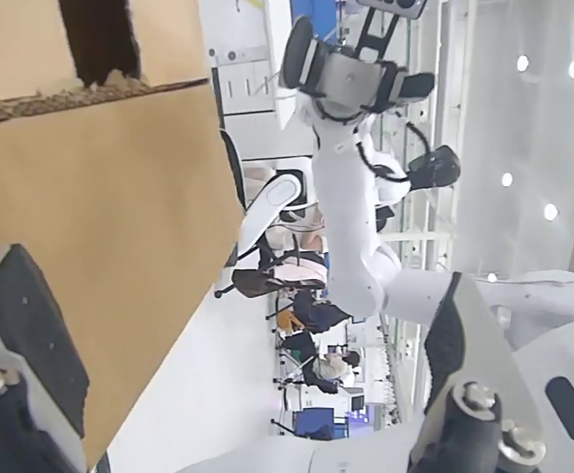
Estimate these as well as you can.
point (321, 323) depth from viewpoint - 4.7 m
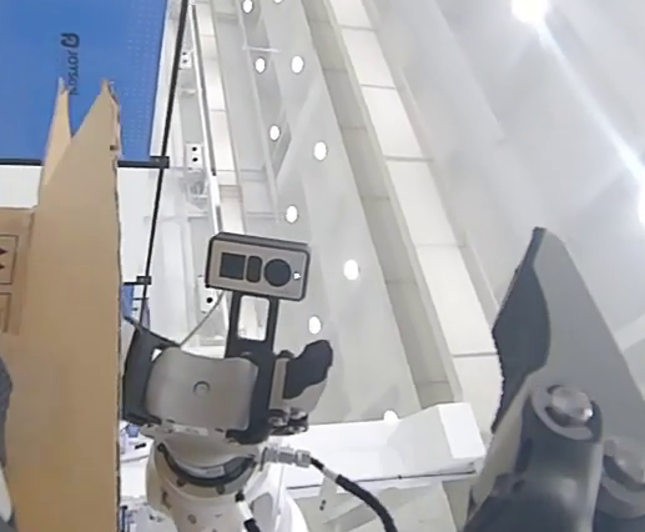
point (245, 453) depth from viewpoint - 0.3 m
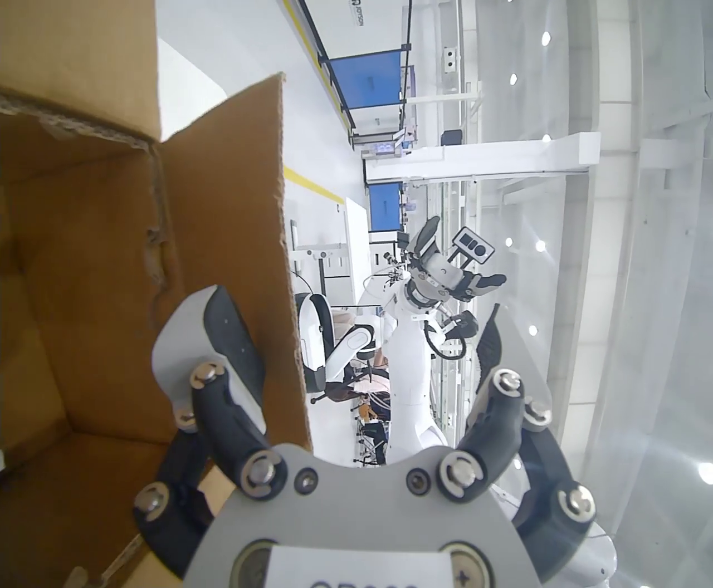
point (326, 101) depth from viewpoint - 3.5 m
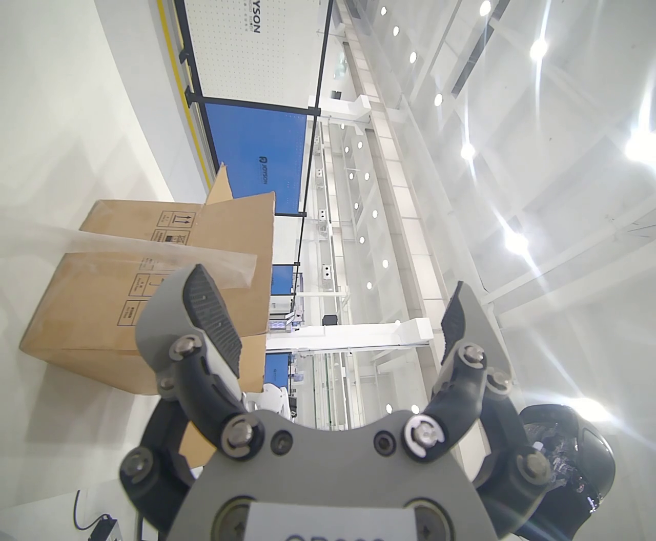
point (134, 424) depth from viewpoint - 0.5 m
